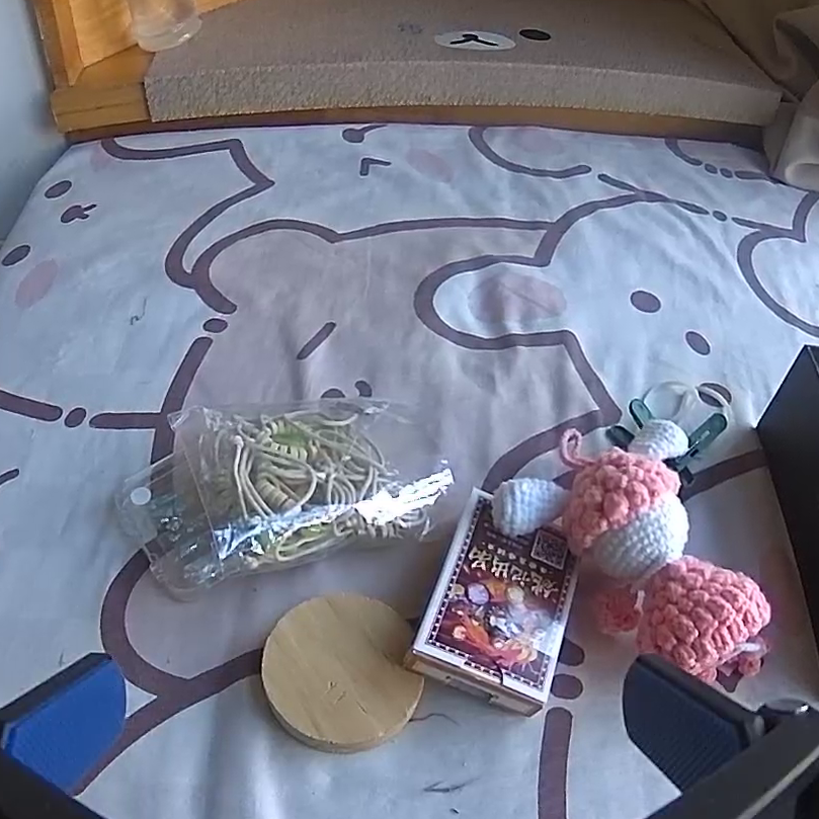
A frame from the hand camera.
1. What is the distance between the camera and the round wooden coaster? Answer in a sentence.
I'd estimate 0.300 metres.
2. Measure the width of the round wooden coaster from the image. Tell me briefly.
Best guess: 0.058 metres.
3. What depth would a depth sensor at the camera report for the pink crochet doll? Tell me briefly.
Looks like 0.276 metres.
